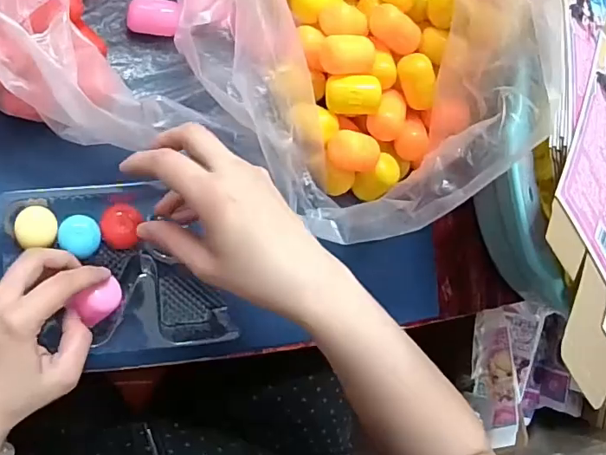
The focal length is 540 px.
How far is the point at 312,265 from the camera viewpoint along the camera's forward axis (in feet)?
1.01

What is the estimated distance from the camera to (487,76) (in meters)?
0.36

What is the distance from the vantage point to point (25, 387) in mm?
294

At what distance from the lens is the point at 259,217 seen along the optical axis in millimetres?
297

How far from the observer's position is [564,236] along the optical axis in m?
0.37

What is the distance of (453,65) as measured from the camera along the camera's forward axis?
41.0cm

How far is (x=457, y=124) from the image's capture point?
1.406 feet

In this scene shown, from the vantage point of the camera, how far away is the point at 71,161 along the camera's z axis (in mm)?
383

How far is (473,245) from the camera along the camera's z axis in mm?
543
